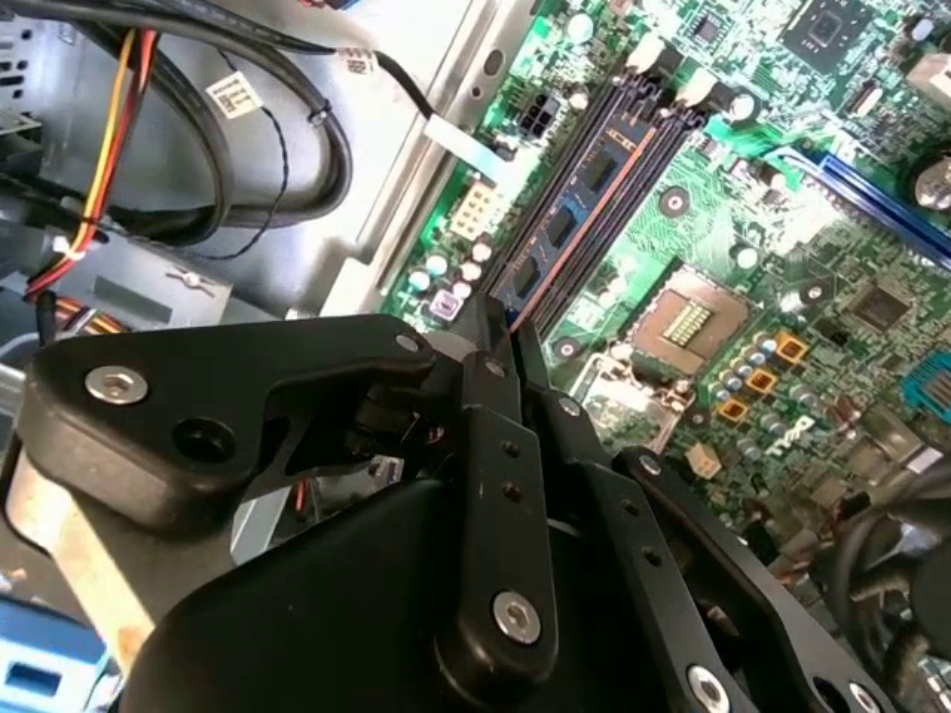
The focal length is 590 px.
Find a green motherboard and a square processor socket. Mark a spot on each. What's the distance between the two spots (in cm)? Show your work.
Green motherboard: pixel (748, 333), depth ≈ 25.4 cm
Square processor socket: pixel (694, 315), depth ≈ 24.9 cm
Gap across the image ≈ 2.6 cm
Depth gap = 25.4 − 24.9 = 0.5 cm
Total distance = √(gap across the image² + depth gap²) = √(2.6² + 0.5²) = 2.6 cm
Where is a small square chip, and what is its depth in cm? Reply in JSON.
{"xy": [877, 305], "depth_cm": 24.4}
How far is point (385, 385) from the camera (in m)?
0.104
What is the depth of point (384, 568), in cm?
7.0
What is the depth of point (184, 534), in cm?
6.7
